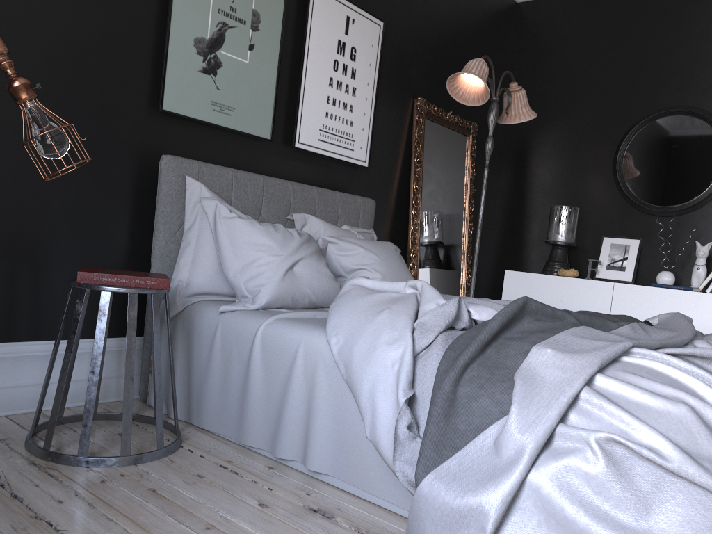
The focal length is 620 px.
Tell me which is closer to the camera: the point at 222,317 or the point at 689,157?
the point at 222,317

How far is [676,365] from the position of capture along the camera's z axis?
1934 mm

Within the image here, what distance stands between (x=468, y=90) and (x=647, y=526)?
3.54 metres

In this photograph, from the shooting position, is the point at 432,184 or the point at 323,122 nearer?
the point at 323,122

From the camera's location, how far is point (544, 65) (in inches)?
233

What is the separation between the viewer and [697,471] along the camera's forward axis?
1489mm

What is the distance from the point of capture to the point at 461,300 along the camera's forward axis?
2409mm

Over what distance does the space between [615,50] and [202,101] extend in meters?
3.95

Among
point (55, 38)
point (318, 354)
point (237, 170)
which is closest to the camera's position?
point (318, 354)

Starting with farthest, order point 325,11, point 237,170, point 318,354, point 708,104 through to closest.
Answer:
point 708,104 > point 325,11 > point 237,170 > point 318,354

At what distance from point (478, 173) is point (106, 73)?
3.77 metres

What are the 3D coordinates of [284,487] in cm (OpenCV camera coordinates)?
(-27, 78, 232)

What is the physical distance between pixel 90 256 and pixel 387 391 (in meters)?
1.79

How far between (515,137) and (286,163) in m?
2.98

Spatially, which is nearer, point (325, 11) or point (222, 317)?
point (222, 317)

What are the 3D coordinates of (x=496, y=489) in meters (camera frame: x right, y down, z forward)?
(0.36, 0.54, 1.59)

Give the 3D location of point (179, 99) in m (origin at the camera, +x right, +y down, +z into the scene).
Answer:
(-0.94, -0.96, 3.27)

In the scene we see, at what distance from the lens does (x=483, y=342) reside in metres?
2.00

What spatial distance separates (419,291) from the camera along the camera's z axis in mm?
2599

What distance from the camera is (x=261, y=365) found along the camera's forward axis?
104 inches

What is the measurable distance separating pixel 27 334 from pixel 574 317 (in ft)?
7.88

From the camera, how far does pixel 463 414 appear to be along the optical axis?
1.84 meters

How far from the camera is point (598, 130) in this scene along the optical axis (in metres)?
5.58
